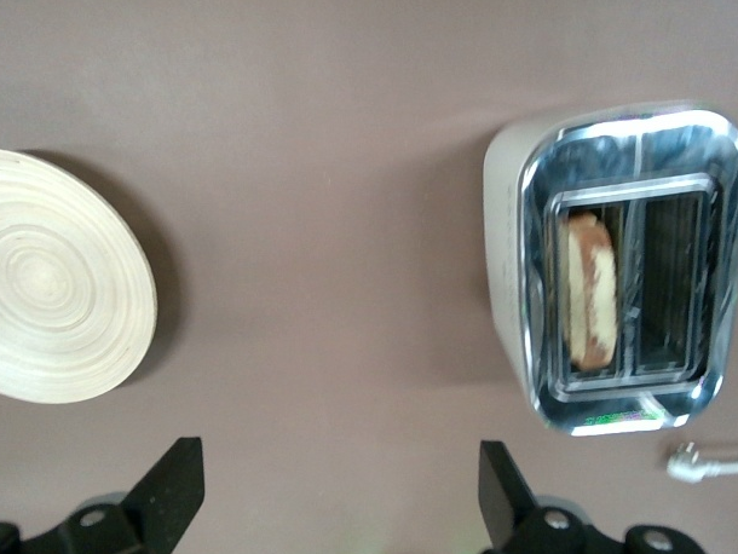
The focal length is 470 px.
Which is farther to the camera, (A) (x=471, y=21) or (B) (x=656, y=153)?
(A) (x=471, y=21)

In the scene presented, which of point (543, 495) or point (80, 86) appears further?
point (543, 495)

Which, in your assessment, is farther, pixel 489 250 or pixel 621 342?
pixel 489 250

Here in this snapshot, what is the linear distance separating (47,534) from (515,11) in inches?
20.00

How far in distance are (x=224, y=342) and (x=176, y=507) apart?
46.4 cm

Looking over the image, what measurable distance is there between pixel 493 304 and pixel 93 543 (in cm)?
44.5

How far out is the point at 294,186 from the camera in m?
0.510

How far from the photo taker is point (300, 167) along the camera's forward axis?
50.3 cm

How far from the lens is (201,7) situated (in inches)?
18.15

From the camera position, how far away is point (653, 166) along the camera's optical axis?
307 millimetres

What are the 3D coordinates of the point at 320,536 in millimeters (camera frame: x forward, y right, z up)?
(662, -70, -370)

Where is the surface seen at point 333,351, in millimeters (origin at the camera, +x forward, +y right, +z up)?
(569, -43, -90)

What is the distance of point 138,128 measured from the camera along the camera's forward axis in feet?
1.647

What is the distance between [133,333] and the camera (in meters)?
0.531

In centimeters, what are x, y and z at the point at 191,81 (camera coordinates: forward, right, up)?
(48.3, -18.2, 20.1)

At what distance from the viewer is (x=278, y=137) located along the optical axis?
49.5 cm

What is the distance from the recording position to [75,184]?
19.48 inches

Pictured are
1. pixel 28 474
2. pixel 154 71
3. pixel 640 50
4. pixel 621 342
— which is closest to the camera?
pixel 621 342

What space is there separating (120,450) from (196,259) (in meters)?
0.307

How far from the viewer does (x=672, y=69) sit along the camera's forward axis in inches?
17.78

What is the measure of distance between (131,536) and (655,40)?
21.79 inches

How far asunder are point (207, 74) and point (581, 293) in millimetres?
413

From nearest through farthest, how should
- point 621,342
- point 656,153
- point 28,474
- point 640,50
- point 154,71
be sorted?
point 656,153 < point 621,342 < point 640,50 < point 154,71 < point 28,474
